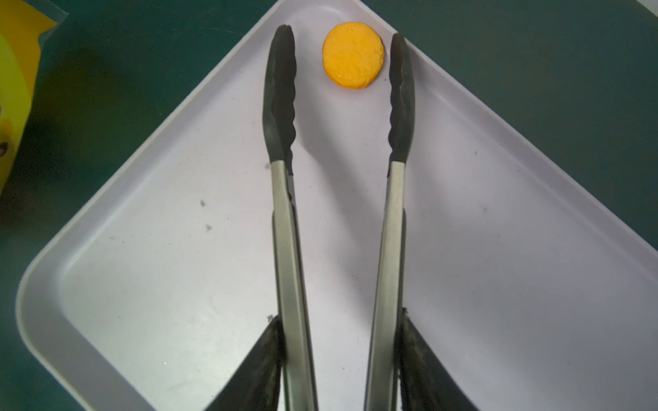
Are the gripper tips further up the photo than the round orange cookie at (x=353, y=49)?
No.
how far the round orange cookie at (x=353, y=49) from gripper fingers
15.9 cm.
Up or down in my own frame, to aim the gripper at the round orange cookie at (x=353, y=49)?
Up.
